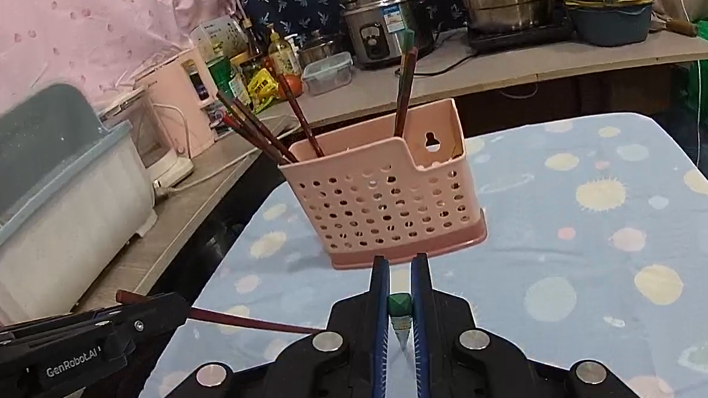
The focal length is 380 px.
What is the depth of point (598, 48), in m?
0.754
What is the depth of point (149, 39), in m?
0.839
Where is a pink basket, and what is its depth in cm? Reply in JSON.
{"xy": [380, 193], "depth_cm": 37.1}
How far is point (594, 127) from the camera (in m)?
0.520
